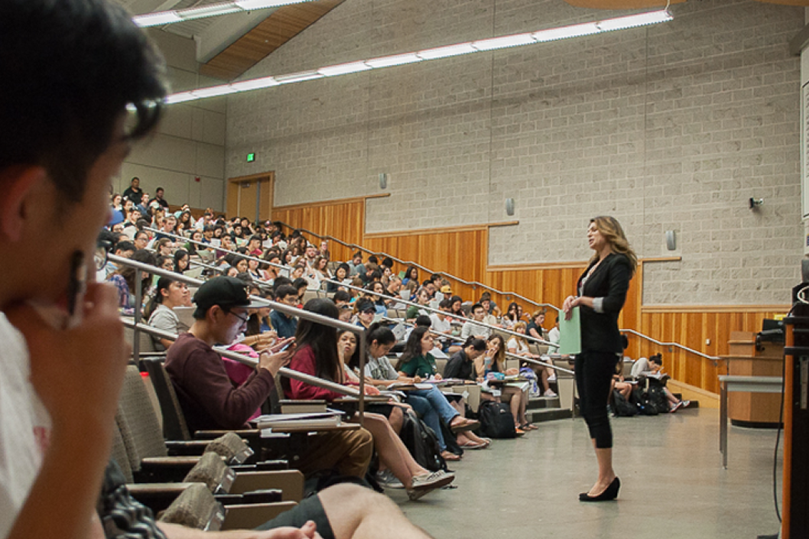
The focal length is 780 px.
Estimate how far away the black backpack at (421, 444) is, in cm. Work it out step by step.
Edge pixels: (407, 409), (449, 471)
True size ≈ 42.8 cm
Size in the image = √((449 - 407)² + (471 - 409)²) = 75 px
Distance from the camera = focal length × true size / size in the image = 780 × 42.8 / 75 = 445.1 cm
